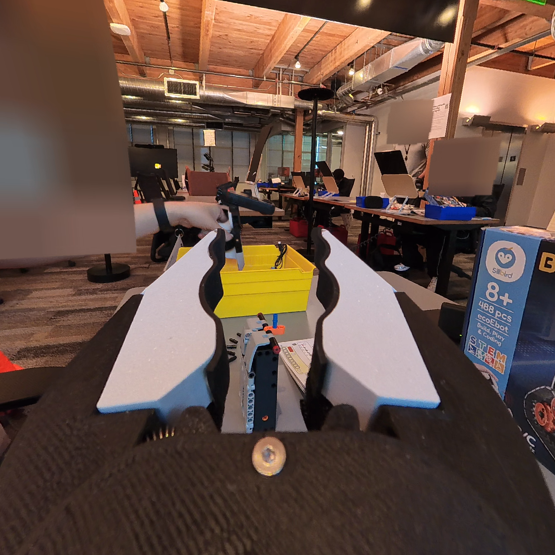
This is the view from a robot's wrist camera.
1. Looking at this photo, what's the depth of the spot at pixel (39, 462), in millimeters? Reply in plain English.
The estimated depth of the spot at pixel (39, 462) from the camera is 55 mm.
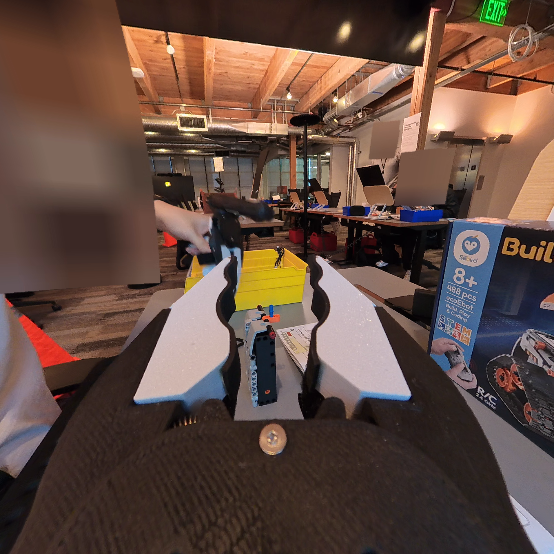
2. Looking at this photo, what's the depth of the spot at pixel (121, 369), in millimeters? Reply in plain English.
The estimated depth of the spot at pixel (121, 369) from the camera is 69 mm.
